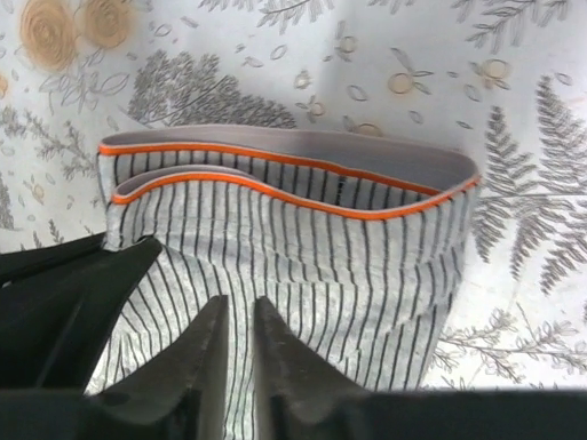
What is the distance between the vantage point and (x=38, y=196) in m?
0.291

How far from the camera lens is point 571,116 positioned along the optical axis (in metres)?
0.187

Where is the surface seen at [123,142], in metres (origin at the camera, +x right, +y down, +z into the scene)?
(-0.063, -0.029, 0.177)

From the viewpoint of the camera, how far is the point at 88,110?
25.9cm

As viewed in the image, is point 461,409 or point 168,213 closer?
point 461,409

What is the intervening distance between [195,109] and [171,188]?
0.069 metres

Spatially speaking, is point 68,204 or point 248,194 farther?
point 68,204

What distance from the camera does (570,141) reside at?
190 mm

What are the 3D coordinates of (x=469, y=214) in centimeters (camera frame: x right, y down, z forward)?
(6.4, -0.2, 19.1)

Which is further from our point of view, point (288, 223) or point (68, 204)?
point (68, 204)

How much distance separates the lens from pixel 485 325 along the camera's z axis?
220mm

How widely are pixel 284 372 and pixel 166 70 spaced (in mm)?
189

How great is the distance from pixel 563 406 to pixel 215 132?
17.8 centimetres

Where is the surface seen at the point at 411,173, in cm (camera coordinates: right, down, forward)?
(4.5, -1.8, 19.7)

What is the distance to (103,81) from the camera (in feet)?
0.822

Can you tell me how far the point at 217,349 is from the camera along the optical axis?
10.4 centimetres

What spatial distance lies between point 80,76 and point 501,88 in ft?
0.658

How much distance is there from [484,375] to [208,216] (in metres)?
0.142

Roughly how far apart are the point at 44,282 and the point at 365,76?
0.481 ft

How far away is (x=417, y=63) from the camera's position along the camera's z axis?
19.9cm

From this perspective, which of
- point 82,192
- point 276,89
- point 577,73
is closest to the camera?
point 577,73

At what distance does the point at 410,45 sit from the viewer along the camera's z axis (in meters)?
0.198

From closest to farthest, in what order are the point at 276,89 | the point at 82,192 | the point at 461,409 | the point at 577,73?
the point at 461,409 → the point at 577,73 → the point at 276,89 → the point at 82,192
